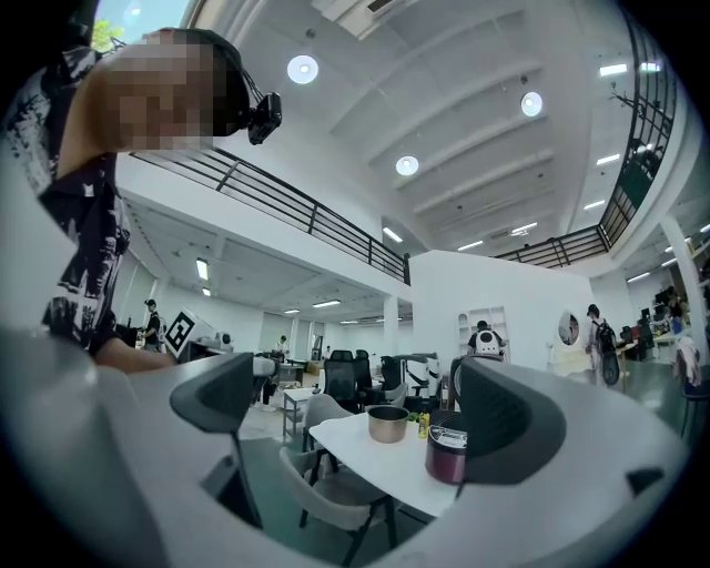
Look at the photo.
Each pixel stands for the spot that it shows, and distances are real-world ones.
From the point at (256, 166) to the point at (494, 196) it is 24.9 feet.
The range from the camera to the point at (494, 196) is 16.0 feet.
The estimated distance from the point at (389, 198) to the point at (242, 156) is 14.5 feet.
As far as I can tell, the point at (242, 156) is 7.2 feet from the camera.
